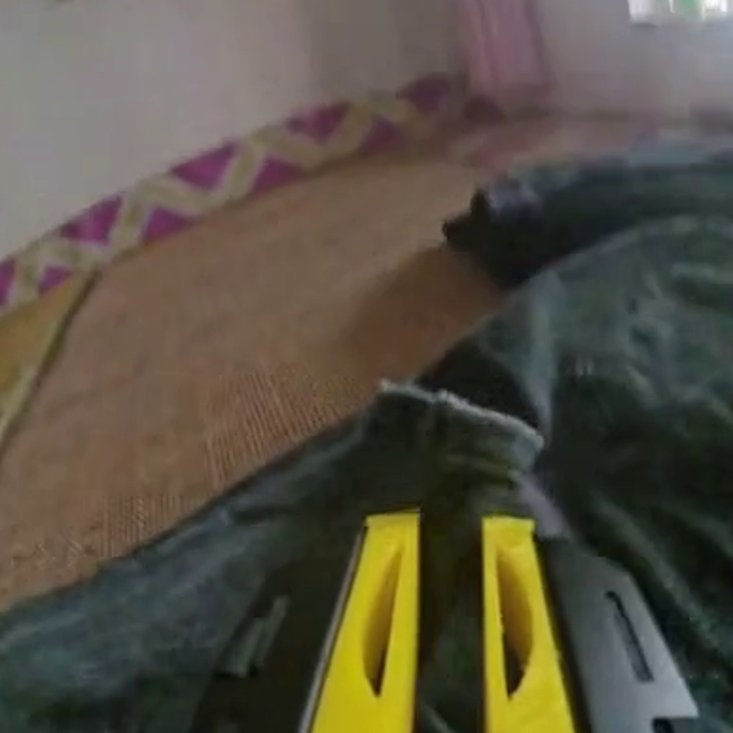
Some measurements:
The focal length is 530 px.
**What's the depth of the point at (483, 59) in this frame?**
183.5 centimetres

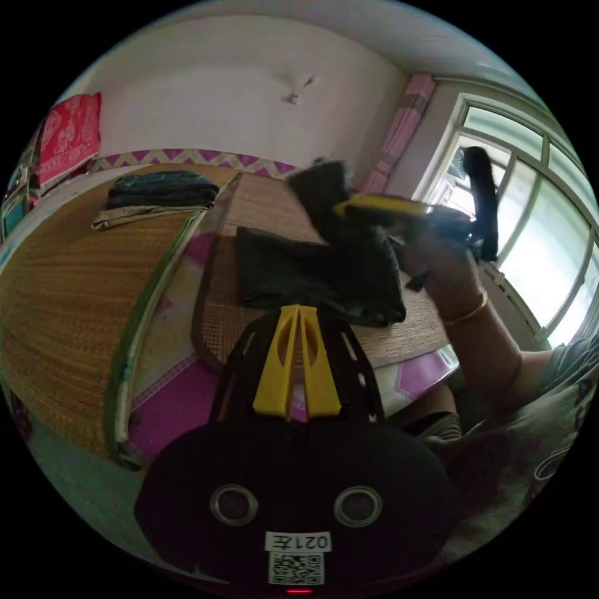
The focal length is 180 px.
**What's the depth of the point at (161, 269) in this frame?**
29.3 centimetres

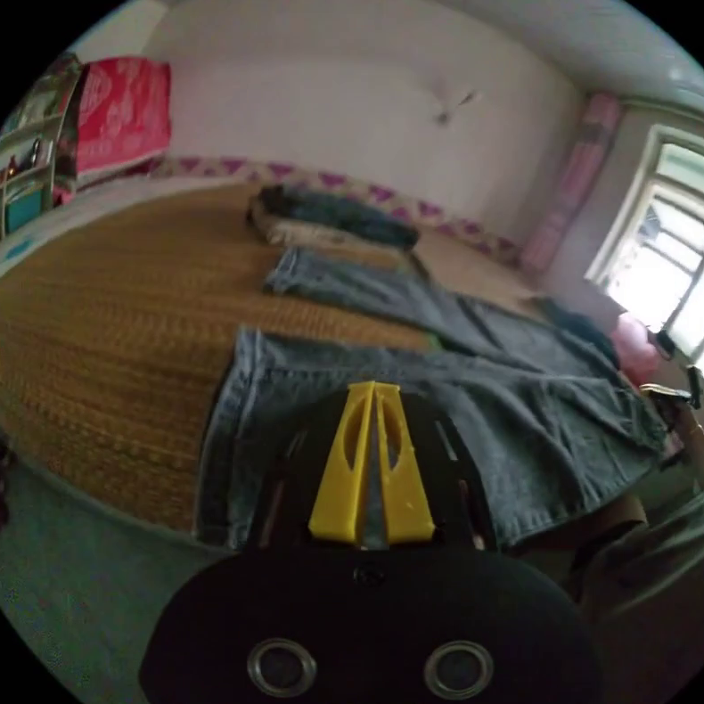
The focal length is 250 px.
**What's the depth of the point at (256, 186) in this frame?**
153.4 centimetres

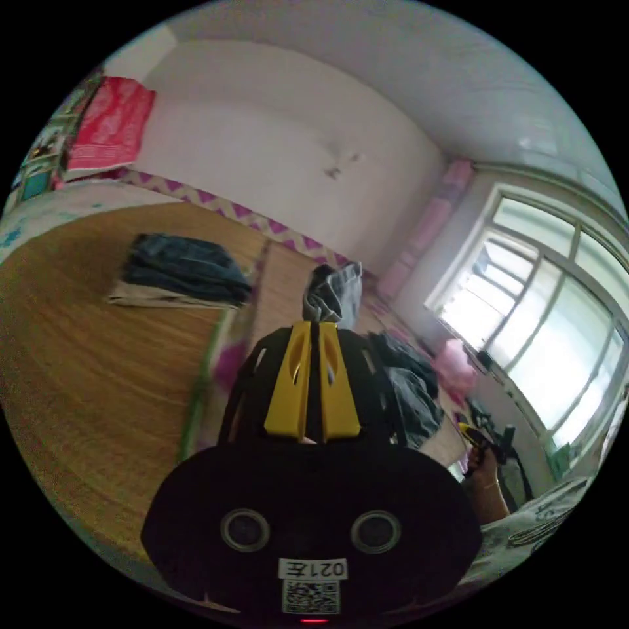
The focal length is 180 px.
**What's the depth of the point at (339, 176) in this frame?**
173.7 centimetres

